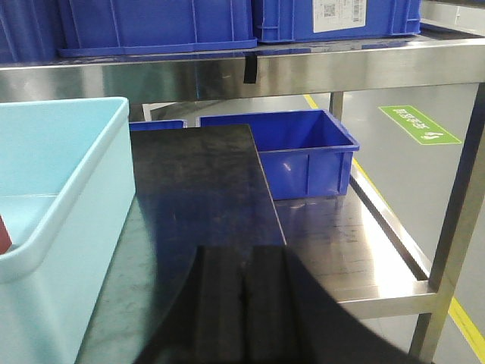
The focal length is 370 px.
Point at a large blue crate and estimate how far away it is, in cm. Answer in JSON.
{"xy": [311, 161], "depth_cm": 107.3}
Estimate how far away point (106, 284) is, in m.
0.29
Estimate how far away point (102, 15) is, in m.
0.66
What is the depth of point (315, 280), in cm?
9.7
